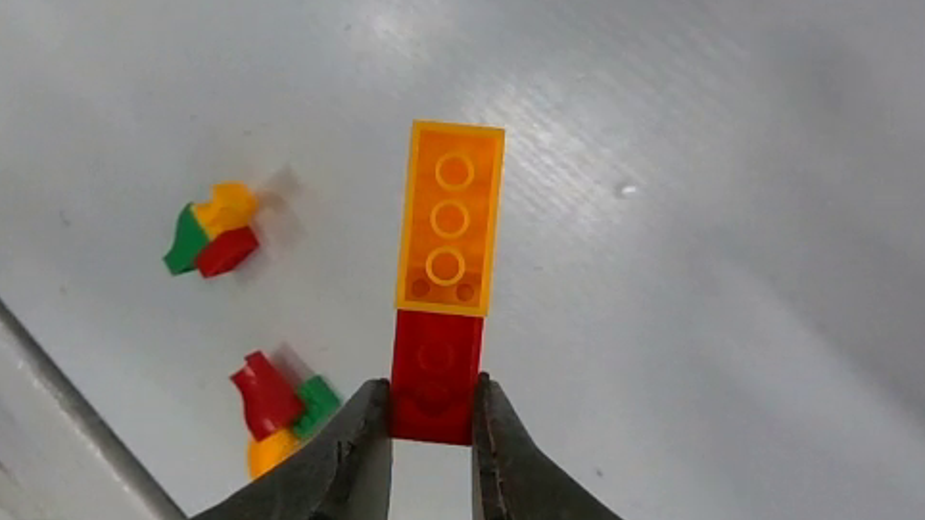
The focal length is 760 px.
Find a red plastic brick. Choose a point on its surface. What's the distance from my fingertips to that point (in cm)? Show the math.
Where the fingertips would meet: at (431, 397), depth ≈ 14.9 cm
Red plastic brick: at (436, 377), depth ≈ 13.6 cm
Forward = object depth - fingertip depth = 13.6 - 14.9 = -1.3 cm
Right of the fingertips ≈ 0.1 cm
Down from the fingertips ≈ -0.5 cm
Total distance = √(forward² + right² + down²) = √((-1.3)² + 0.1² + (-0.5)²) = 1.4 cm
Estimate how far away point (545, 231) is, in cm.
25.3
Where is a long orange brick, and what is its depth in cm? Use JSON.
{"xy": [455, 217], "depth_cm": 12.7}
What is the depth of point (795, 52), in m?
0.204
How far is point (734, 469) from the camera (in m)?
0.241
